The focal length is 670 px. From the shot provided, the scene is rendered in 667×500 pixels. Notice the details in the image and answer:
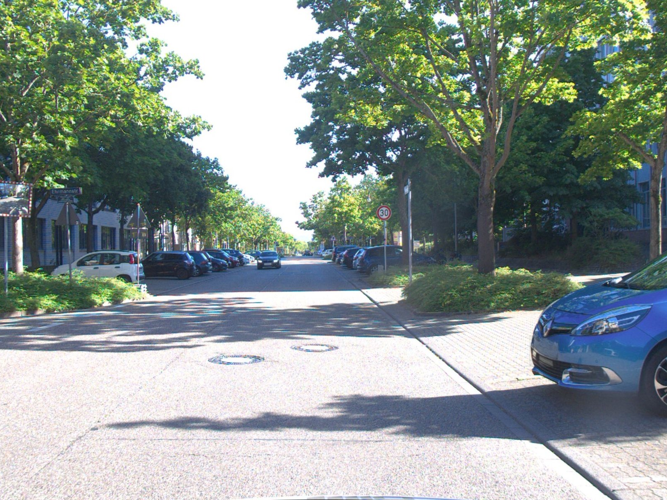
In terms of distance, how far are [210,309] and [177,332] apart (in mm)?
5290

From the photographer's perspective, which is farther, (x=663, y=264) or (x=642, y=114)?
(x=642, y=114)

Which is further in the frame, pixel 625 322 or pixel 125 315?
pixel 125 315

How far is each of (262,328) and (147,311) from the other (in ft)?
18.6

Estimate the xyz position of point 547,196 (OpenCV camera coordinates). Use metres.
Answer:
(10.57, -2.49, 33.34)

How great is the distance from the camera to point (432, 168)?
106 ft

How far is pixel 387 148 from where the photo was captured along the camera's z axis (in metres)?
33.9

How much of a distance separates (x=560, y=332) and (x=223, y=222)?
211ft

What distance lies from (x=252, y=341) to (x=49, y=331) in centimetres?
452

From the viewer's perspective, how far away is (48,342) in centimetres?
1155

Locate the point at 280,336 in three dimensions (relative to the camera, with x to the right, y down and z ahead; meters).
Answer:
(-0.96, 1.49, 12.21)

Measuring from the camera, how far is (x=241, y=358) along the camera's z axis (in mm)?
9732

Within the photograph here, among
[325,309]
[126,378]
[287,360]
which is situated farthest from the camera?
[325,309]

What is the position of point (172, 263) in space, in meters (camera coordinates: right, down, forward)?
(-8.73, 0.68, 36.44)

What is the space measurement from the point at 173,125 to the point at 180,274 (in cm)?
1481

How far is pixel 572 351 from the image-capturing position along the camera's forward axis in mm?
6221

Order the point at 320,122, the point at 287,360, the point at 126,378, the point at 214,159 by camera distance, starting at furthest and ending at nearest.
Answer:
1. the point at 214,159
2. the point at 320,122
3. the point at 287,360
4. the point at 126,378

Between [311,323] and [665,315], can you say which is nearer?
[665,315]

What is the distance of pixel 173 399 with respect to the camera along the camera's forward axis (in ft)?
23.0

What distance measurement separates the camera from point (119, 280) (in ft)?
73.5

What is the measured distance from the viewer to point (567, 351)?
6.29 metres

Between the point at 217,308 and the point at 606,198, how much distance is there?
22799mm

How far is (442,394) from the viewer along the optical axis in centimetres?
740
